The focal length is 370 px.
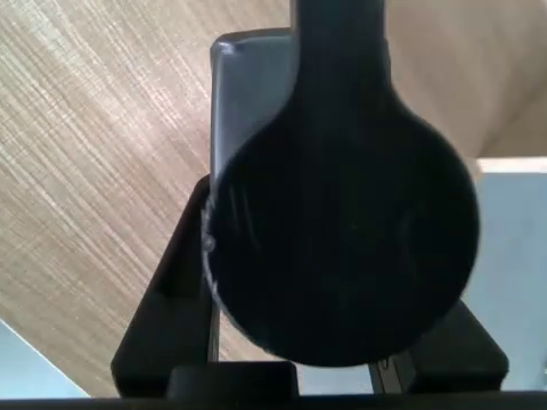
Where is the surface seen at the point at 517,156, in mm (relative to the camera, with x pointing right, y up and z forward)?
(189, 38, 302)

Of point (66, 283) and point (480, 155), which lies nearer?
point (66, 283)

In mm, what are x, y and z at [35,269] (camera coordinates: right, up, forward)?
(-142, -38, 212)

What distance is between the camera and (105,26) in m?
0.22

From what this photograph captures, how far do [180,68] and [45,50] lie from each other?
78 millimetres

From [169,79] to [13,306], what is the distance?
0.17m

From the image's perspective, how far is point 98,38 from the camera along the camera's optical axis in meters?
0.22

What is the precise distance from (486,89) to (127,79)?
0.995 ft

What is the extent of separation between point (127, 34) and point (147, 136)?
0.06 metres

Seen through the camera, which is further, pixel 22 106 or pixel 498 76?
pixel 498 76

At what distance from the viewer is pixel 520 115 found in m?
0.32

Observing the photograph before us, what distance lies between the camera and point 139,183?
23.4cm

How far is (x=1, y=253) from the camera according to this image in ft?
0.67

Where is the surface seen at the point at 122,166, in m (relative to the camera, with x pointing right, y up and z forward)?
(-0.095, 0.024, 0.229)

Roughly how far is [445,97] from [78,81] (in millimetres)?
288

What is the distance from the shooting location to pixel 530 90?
33.0cm

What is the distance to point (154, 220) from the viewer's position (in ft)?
0.79

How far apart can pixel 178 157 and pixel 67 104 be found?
2.84 inches

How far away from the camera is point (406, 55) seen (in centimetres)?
31.2

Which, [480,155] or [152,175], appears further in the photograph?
[480,155]

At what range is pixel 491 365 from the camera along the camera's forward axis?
0.238 feet
